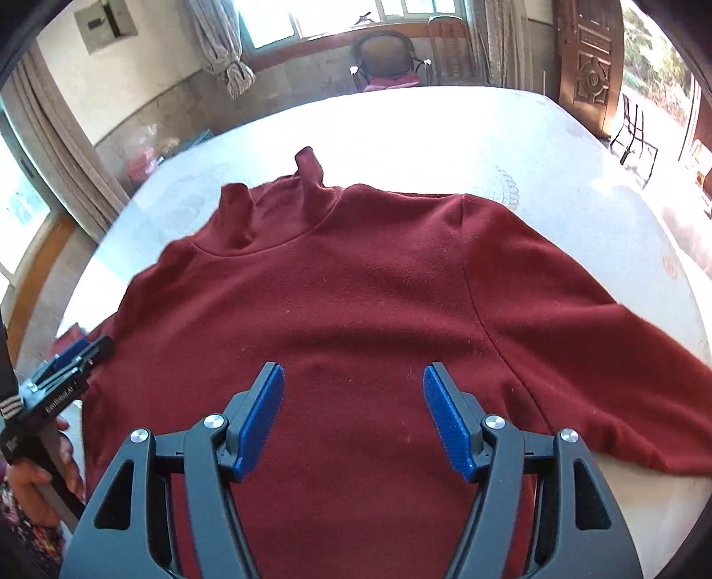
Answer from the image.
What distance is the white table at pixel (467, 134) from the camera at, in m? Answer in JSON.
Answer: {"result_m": 0.285}
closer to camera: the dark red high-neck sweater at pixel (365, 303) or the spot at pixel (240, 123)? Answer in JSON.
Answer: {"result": "dark red high-neck sweater at pixel (365, 303)"}
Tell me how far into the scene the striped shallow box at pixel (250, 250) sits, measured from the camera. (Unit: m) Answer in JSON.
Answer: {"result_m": null}
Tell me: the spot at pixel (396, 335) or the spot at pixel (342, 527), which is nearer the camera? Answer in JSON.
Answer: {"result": "spot at pixel (342, 527)"}
